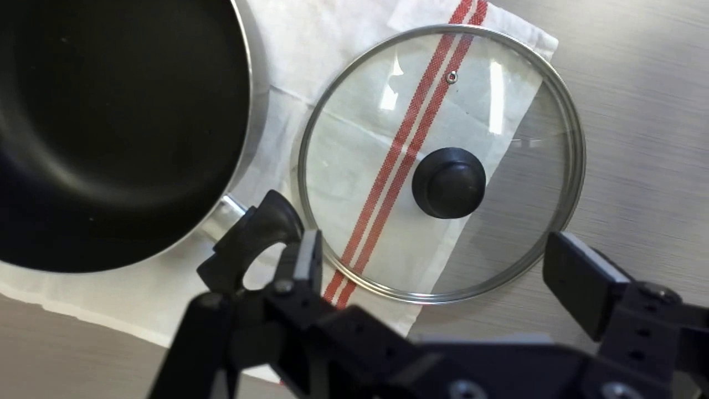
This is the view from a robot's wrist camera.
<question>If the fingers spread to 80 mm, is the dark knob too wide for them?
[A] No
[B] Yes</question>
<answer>[A] No</answer>
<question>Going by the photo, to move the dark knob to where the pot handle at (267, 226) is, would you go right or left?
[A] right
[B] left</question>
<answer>[B] left</answer>
